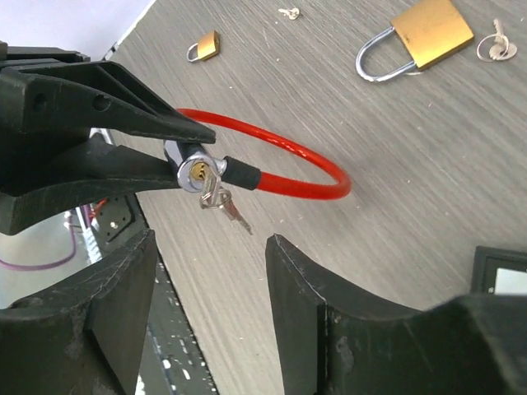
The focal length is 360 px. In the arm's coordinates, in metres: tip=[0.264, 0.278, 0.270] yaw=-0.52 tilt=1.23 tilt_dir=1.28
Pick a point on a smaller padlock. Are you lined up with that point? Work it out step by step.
Smaller padlock: at (204, 49)
Going straight down, the gripper lands at: (354, 275)
Offset right in the image ≈ -0.173 m
Offset up in the image ≈ 0.328 m
Image right, in the arm's axes = (cos(yaw), sin(yaw)) = (cos(-0.52), sin(-0.52)) = (0.868, -0.497)
Image up, in the arm's axes = (-sin(yaw), cos(yaw)) = (0.497, 0.868)
Move = offset right × image right + offset up × image up = -0.173 × (0.868, -0.497) + 0.328 × (0.497, 0.868) = (0.013, 0.371) m
Goal = tip + move = (0.264, 0.278) + (0.013, 0.371) = (0.277, 0.649) m
Length of the move = √(0.013² + 0.371²) = 0.371 m
Lined up (within 0.02 m)? 0.371 ≥ 0.02, so no
